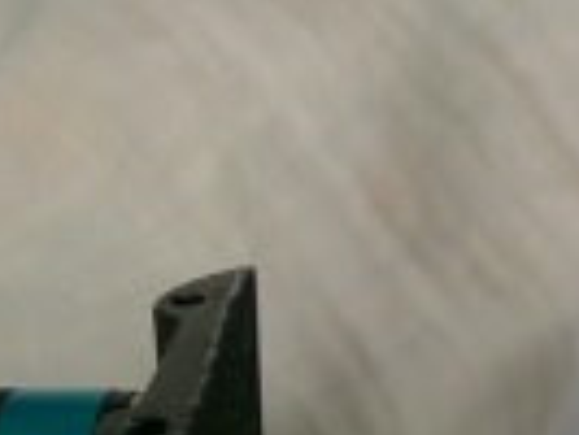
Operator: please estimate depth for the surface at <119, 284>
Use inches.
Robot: 5.5 in
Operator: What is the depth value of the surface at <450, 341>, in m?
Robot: 0.115 m
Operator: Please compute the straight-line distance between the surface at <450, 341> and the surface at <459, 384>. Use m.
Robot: 0.006 m
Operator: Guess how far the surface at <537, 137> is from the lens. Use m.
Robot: 0.127 m
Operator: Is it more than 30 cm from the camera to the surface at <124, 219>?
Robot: no
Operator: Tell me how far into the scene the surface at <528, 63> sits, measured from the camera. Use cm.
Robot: 13.2 cm
